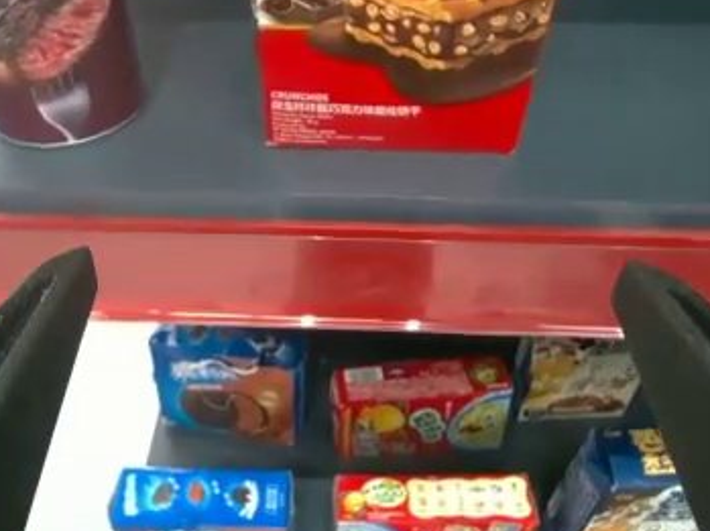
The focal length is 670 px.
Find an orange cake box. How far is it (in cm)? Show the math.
Pixel: (416, 519)
Endpoints: (336, 521), (538, 521)
Size in pixels = 538 - 336 = 202 px
Physical size ~ 15.0 cm
Depth = focal length * physical size / size in pixels = 670 * 15.0 / 202 = 49.8 cm
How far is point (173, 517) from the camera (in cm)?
49.5
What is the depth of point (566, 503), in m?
0.510
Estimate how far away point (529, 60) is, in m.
0.225
